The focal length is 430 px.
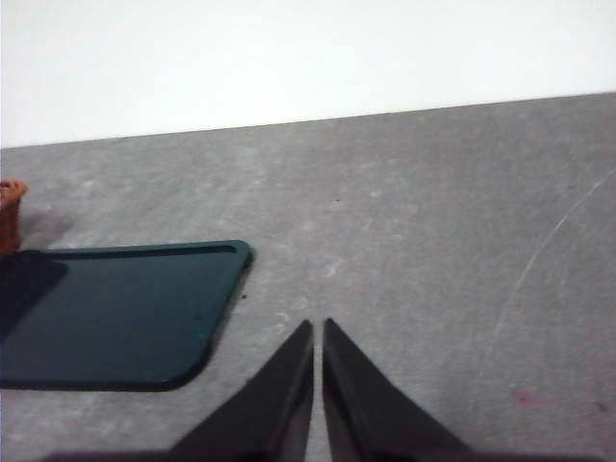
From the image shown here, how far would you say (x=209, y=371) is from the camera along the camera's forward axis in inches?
11.13

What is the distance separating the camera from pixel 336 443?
98 mm

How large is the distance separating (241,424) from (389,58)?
2.144 ft

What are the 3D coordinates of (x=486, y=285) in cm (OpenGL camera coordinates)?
(12.3, -4.0, -31.3)

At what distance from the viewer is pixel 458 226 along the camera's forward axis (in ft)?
1.255

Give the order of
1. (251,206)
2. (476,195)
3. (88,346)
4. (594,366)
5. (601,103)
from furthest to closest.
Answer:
(601,103) → (251,206) → (476,195) → (88,346) → (594,366)

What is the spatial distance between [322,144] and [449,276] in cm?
33.2

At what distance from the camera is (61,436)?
0.841 ft

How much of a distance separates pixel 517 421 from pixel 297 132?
1.729 feet

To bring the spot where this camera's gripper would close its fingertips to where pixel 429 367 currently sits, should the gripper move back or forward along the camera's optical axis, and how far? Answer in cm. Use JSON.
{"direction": "forward", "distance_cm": 13.6}

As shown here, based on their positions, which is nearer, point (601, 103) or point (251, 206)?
point (251, 206)

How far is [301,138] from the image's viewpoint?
2.115ft

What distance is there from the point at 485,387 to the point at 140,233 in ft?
1.199

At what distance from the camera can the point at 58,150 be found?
781 millimetres

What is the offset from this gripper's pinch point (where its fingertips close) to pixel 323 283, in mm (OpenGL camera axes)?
(5, -13, -219)

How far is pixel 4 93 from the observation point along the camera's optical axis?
78.6cm

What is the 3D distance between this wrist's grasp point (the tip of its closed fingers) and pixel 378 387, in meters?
0.041

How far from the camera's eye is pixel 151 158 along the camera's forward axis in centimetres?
66.7

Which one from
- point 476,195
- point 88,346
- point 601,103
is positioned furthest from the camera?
point 601,103

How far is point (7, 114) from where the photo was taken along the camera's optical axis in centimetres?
80.6

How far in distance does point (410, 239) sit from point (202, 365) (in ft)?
0.652

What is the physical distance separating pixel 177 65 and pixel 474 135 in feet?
1.562

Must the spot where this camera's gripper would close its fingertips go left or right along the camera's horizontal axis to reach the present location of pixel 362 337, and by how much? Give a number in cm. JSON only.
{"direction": "right", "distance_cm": 3.0}

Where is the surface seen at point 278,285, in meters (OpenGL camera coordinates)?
(-0.030, -0.045, -0.349)

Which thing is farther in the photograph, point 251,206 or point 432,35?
point 432,35

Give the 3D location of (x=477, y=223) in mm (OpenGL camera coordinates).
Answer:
(143, 5, -383)

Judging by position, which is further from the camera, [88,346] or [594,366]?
[88,346]
